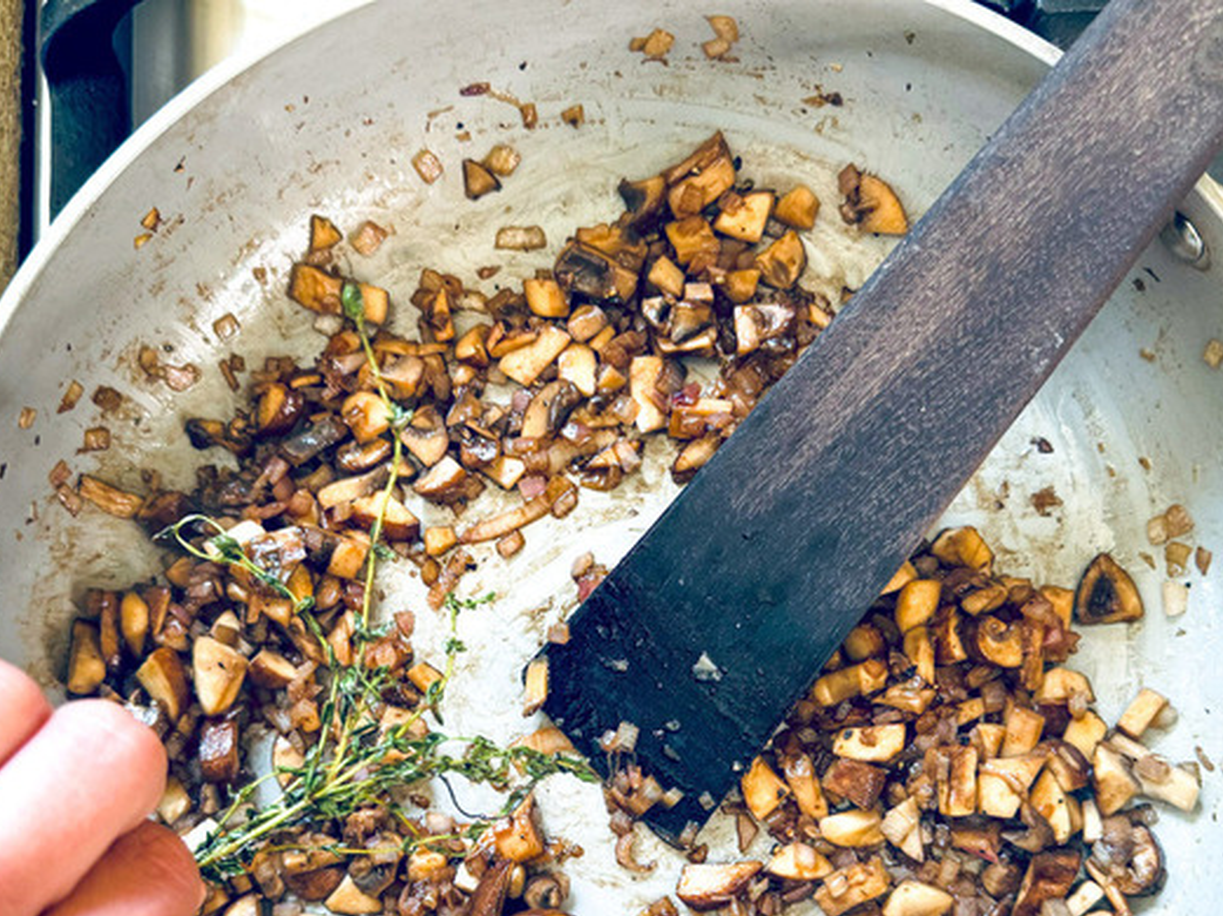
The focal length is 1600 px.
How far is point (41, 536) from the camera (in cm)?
30.4
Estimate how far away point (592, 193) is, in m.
0.339
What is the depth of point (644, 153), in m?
0.335
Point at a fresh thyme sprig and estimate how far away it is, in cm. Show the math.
Position in the image: (357, 705)
Opposite edges: (343, 851), (348, 283)
Apparent size = sqrt((348 - 343)**2 + (851 - 283)**2) = 568 px
Actual size ~ 10.5 cm
Depth = focal length * actual size / apparent size = 1600 * 10.5 / 568 = 29.6 cm
